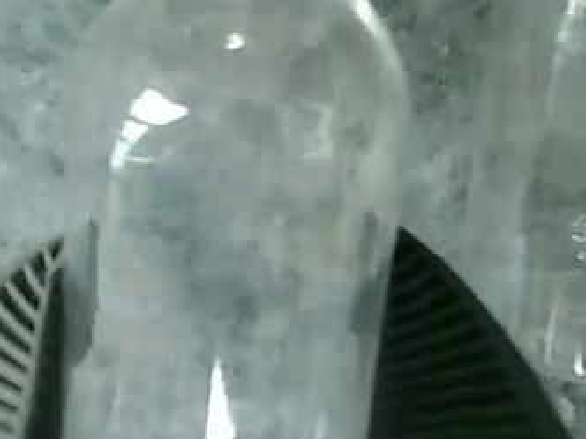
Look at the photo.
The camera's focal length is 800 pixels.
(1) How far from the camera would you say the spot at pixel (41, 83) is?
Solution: about 5.7 inches
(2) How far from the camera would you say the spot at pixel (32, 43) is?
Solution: about 5.6 inches
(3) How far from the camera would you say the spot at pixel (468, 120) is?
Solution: about 5.9 inches
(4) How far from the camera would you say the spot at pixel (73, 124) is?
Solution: about 5.7 inches
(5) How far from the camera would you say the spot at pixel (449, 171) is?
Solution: about 6.1 inches
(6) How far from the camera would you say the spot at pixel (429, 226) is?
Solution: about 6.2 inches
